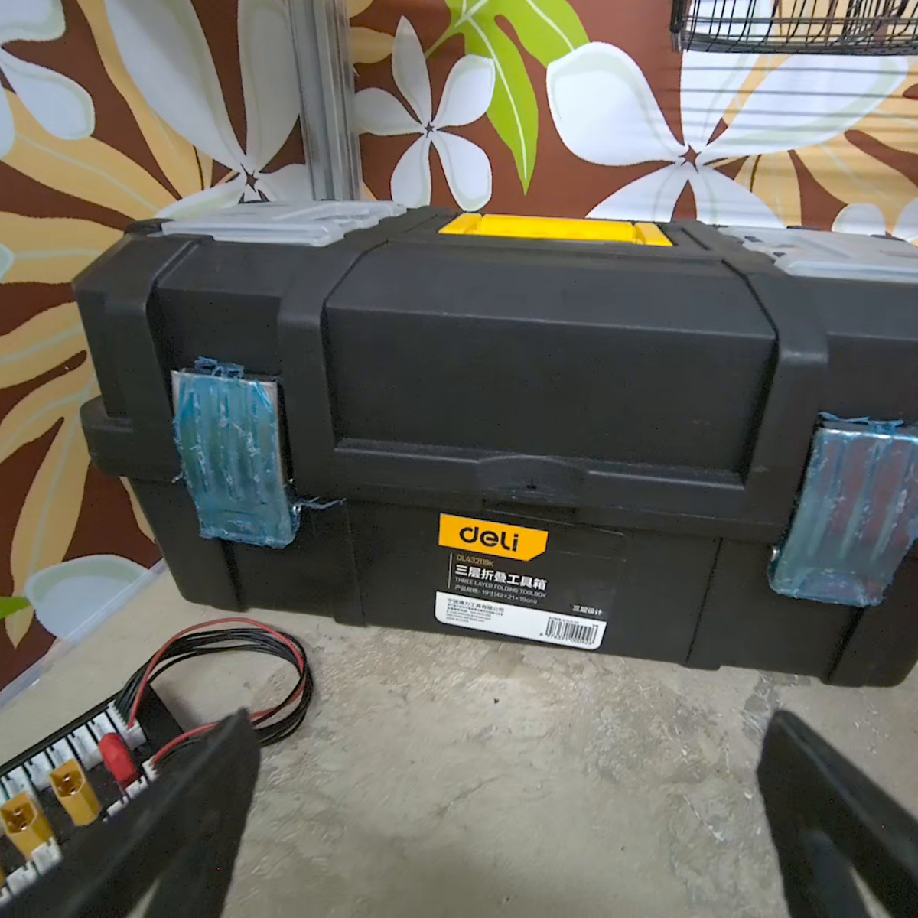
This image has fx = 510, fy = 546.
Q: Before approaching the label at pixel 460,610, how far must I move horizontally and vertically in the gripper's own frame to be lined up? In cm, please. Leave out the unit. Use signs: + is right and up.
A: -2.7, -9.5
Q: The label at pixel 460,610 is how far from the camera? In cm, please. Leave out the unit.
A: 25.8
